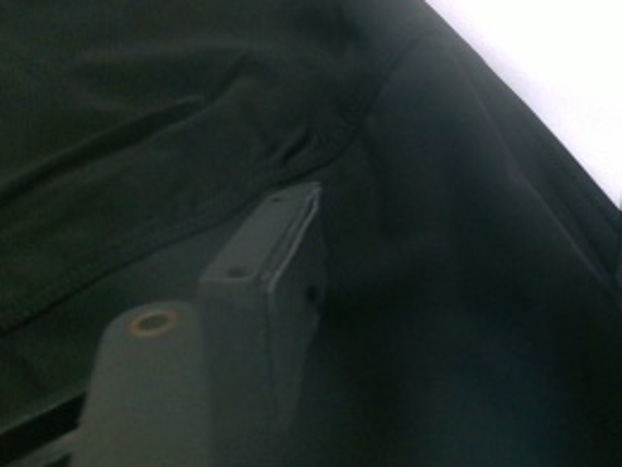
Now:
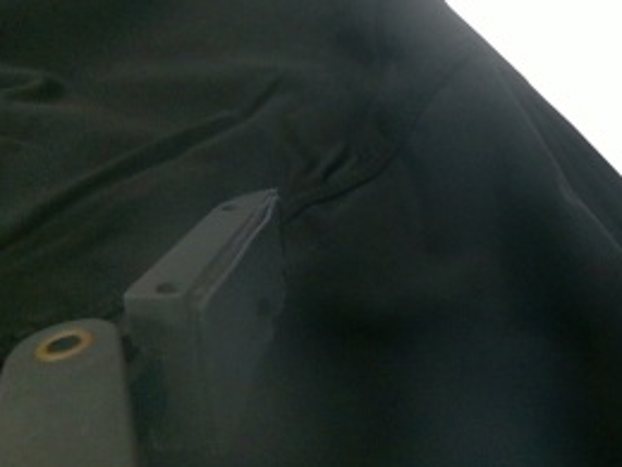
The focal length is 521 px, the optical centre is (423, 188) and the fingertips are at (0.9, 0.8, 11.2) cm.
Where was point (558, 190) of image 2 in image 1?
[507, 172]
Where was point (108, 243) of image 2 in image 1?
[69, 228]
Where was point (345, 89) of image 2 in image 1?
[306, 71]
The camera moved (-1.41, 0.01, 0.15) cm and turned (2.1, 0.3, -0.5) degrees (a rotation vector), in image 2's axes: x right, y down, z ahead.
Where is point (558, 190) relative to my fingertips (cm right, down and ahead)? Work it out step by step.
In image 1: (507, 172)
Lens distortion: small
With the camera's turn undone = (507, 172) rotated by (-2.1, -0.3, 0.5) degrees = (504, 192)
Shift in x = 504 - 558 = -54 px
Pixels from centre = 504 - 423 = 81 px
Depth = (focal length × move right - pixels from centre × move ahead) / shift = (521 × (-1.41) - 81 × 0.15) / (-54) = (-734.61 - 12.15) / (-54) = -746.76 / (-54) = 13.8 cm
Right of the camera = (x - centre x) × depth / focal length = (558 - 423) × 13.8 / 521 = 3.6 cm
Down from the camera = (y - centre y) × depth / focal length = (190 - 188) × 13.8 / 521 = 0.1 cm
From the fingertips = (right, down, depth) - fingertips = (3.6, 0.1, 13.8) - (0.9, 0.8, 11.2) = (2.7, -0.7, 2.6) cm
Would closing now pinch that exact spot? no
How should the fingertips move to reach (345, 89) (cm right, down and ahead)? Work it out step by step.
In image 1: (306, 71)
Lens distortion: small
With the camera's turn undone = (306, 71) rotated by (-2.1, -0.3, 0.5) degrees = (305, 90)
Shift in x = 305 - 345 = -40 px
Pixels from centre = 305 - 423 = -118 px
Depth = (focal length × move right - pixels from centre × move ahead) / shift = (521 × (-1.41) - (-118) × 0.15) / (-40) = (-734.61 - (-17.7)) / (-40) = -716.91 / (-40) = 17.9 cm
Right of the camera = (x - centre x) × depth / focal length = (345 - 423) × 17.9 / 521 = -2.7 cm
Down from the camera = (y - centre y) × depth / focal length = (89 - 188) × 17.9 / 521 = -3.4 cm
From the fingertips = (right, down, depth) - fingertips = (-2.7, -3.4, 17.9) - (0.9, 0.8, 11.2) = (-3.6, -4.2, 6.7) cm
Would closing now pinch that exact spot? no
